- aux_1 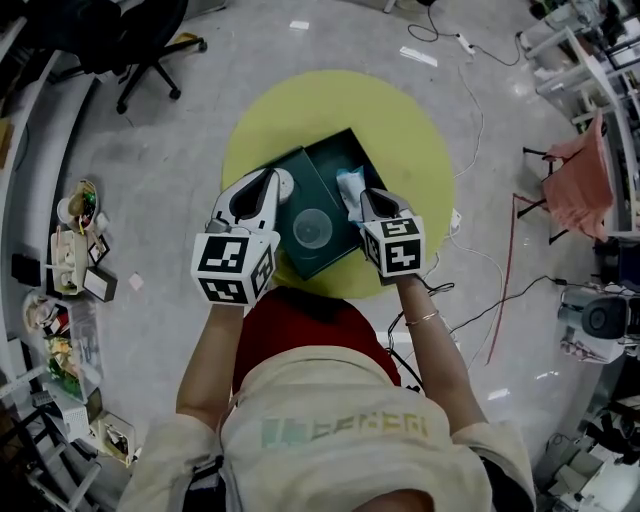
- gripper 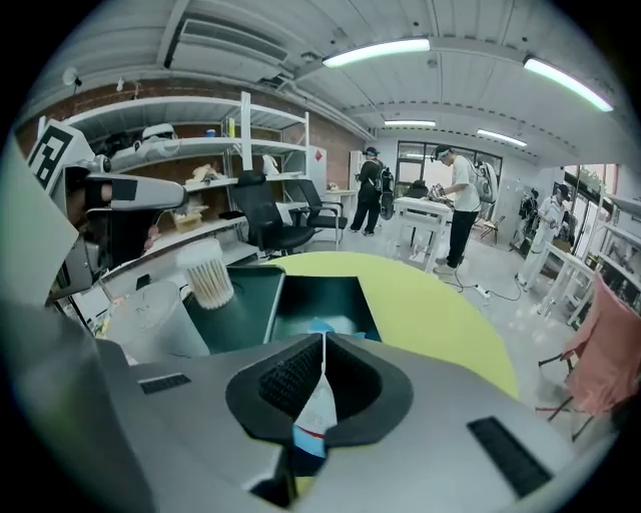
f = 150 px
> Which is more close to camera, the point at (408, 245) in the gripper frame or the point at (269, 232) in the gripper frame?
the point at (269, 232) in the gripper frame
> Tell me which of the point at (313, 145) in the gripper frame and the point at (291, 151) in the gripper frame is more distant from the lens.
the point at (313, 145) in the gripper frame
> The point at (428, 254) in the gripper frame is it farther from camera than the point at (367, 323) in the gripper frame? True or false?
true
